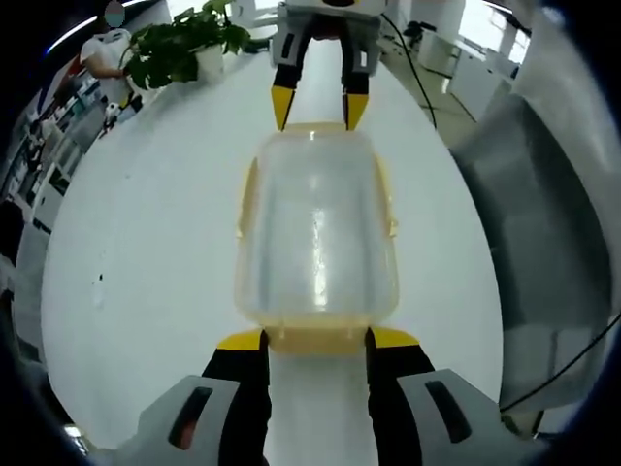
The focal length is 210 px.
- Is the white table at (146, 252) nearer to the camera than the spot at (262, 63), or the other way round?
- The white table at (146, 252)
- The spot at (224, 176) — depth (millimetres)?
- Around 256 millimetres
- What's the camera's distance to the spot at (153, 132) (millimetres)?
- Around 330 millimetres
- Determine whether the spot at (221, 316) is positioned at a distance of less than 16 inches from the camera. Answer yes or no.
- Yes
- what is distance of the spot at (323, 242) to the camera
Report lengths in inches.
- Around 7.8 inches
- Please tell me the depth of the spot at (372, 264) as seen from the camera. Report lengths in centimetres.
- Around 18.8 centimetres
